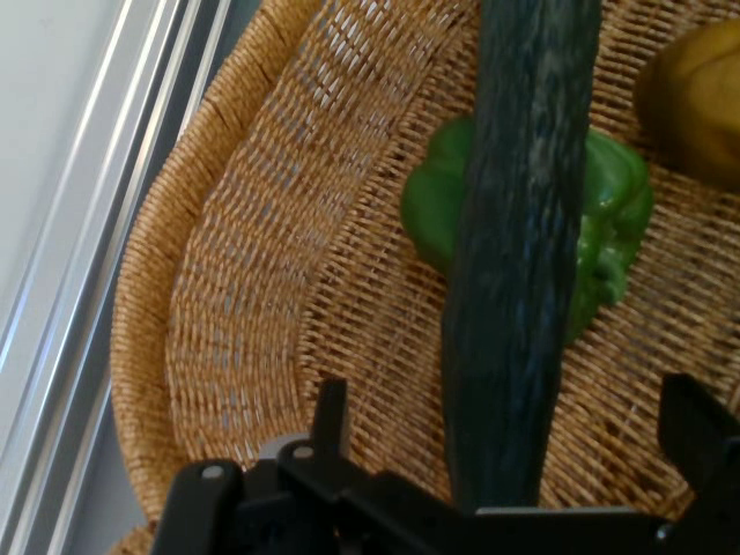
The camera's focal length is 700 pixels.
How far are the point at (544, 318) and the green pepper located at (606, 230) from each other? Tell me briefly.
About 58 mm apart.
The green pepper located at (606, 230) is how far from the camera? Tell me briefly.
229 mm, roughly.
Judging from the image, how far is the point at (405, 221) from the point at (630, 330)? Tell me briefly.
About 94 mm.
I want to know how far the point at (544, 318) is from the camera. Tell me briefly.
Somewhere near 187 mm.
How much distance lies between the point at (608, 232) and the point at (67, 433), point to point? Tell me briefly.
That's roughly 312 mm.
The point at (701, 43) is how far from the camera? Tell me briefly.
Looks like 230 mm.
